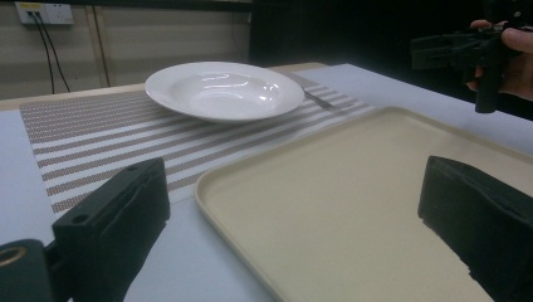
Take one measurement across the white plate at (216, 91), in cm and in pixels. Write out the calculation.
True span ≈ 20.7 cm
Edges: (146, 91), (302, 91)
Span in the image = 302 − 146 = 156 px
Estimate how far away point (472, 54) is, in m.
0.313
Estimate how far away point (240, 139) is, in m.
0.326
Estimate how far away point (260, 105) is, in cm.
40.4
